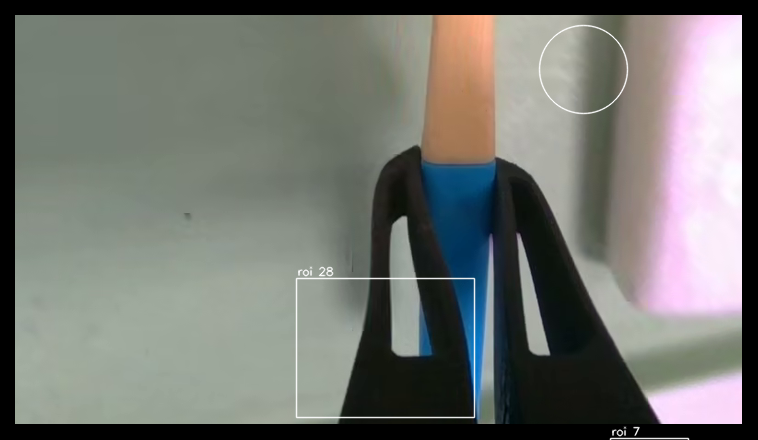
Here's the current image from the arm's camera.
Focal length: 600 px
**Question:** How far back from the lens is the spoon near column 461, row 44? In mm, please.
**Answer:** 118 mm

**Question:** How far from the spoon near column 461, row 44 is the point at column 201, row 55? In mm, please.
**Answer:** 64 mm

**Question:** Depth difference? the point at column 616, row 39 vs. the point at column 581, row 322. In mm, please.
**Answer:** 50 mm

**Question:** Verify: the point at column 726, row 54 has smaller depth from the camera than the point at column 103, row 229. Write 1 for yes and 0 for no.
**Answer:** 1

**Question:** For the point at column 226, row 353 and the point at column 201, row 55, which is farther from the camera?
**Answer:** The point at column 226, row 353

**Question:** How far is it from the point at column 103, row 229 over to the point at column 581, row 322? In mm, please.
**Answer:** 123 mm

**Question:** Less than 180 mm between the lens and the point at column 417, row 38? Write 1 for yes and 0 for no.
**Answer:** 1

